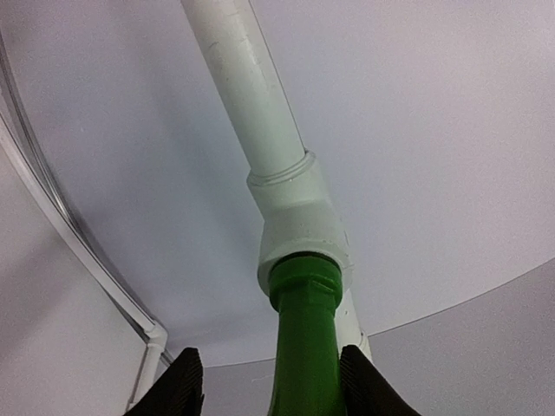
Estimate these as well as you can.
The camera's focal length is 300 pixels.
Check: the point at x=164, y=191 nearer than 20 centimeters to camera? Nope
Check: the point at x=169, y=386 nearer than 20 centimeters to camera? Yep
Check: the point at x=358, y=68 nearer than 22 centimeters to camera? Nope
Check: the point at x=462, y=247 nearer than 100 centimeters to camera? Yep
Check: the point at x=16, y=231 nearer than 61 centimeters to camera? Yep
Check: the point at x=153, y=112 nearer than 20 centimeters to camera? Nope
